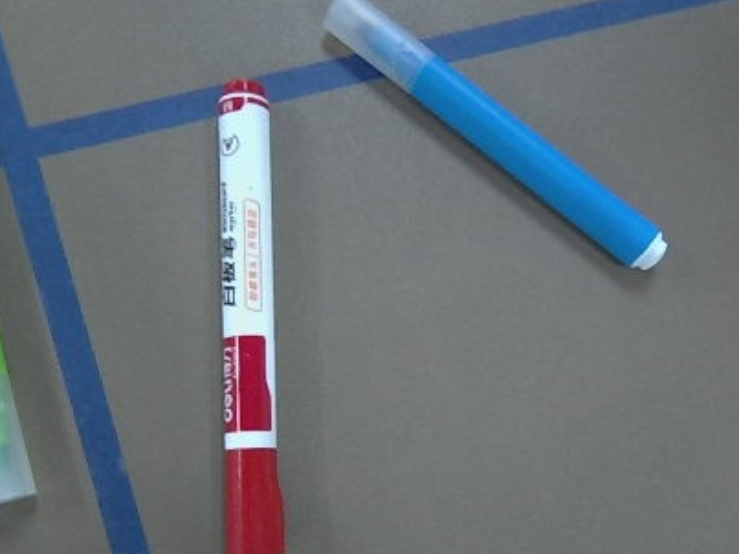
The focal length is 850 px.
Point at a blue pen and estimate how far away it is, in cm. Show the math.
Position in the image: (622, 232)
Edge pixels: (333, 2), (658, 260)
Size in pixels = √((658 - 333)² + (260 - 2)²) = 415 px
Physical size ≈ 13.4 cm
Distance = focal length × physical size / size in pixels = 850 × 13.4 / 415 = 27.4 cm
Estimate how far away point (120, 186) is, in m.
0.263
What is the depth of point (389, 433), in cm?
26.5
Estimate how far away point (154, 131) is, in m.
0.267
